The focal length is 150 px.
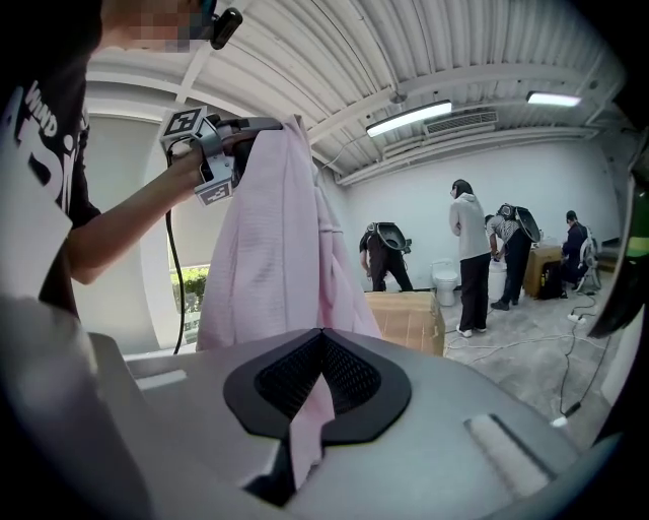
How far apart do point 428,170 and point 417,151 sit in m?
0.511

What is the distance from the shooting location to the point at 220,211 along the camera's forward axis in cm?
132.4

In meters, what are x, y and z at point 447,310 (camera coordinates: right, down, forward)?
(1.689, 0.763, 1.739)

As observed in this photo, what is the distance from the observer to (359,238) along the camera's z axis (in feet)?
10.849

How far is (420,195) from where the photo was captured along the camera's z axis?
253.3cm

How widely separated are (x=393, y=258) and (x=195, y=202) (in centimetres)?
217.6

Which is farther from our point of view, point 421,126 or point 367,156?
point 367,156

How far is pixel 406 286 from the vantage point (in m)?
1.841

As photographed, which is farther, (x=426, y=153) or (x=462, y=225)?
(x=426, y=153)

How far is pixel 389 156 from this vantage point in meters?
2.422

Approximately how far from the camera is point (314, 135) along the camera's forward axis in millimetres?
1871

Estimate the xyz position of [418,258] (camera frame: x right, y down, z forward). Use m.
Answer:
(1.749, 0.059, 2.659)

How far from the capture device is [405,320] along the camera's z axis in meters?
0.770

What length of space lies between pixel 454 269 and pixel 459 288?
0.505 meters

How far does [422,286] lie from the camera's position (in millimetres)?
2639

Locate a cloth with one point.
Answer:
[314, 404]

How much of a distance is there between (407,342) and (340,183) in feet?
10.155

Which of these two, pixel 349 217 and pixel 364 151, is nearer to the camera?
pixel 364 151
